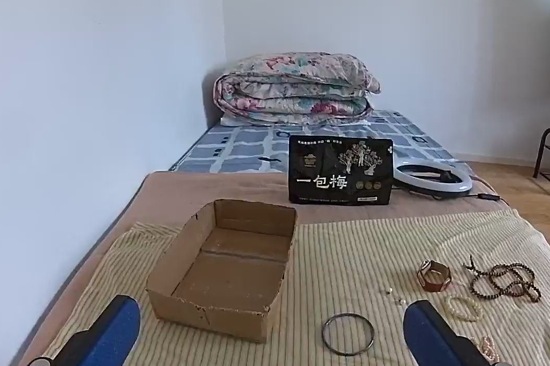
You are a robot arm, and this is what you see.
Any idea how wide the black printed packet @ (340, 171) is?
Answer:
15 cm
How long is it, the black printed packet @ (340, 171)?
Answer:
24 cm
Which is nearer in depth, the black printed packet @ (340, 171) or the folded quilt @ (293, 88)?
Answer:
the black printed packet
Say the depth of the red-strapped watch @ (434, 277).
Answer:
47 cm
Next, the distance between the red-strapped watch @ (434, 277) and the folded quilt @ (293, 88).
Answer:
110 cm
